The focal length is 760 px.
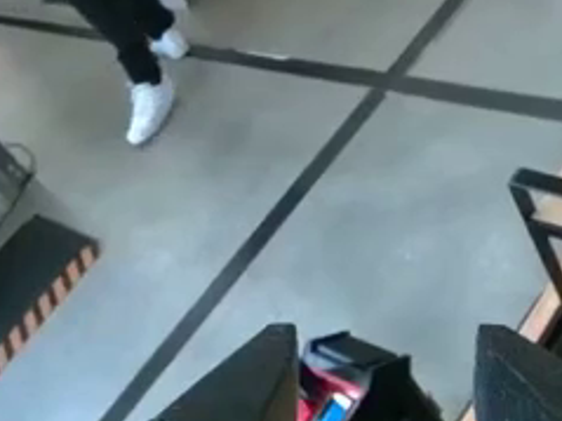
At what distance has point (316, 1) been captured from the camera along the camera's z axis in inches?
114.48

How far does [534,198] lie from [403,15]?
2.27m

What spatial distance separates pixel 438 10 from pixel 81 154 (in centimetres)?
145.2

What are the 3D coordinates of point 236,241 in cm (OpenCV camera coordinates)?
(-12.4, 8.9, 219.5)

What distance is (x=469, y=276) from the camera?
5.576 feet

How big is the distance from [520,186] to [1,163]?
2.96 meters

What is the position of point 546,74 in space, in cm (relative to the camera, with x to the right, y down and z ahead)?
(72.0, -36.8, 202.3)

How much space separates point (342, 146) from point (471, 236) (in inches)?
23.36

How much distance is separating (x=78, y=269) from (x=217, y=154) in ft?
1.90

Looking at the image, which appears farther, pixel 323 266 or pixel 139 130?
pixel 139 130

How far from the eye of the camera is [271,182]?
2.29 metres

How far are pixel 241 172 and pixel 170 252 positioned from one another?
33.3 centimetres

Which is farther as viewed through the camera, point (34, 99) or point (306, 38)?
point (34, 99)

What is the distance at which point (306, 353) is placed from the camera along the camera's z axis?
1206 millimetres

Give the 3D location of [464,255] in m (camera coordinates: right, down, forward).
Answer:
(0.426, 0.104, 1.741)

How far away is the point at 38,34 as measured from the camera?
4.12 meters

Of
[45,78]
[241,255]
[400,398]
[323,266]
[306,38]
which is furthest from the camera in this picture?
[45,78]

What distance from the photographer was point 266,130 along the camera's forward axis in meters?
2.50

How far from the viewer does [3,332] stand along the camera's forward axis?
243.4 centimetres

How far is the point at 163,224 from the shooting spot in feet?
7.95

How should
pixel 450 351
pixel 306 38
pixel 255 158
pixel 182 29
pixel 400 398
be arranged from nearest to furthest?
pixel 400 398 → pixel 450 351 → pixel 255 158 → pixel 306 38 → pixel 182 29

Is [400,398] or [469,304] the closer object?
[400,398]

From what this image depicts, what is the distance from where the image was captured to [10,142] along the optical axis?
3.38 meters
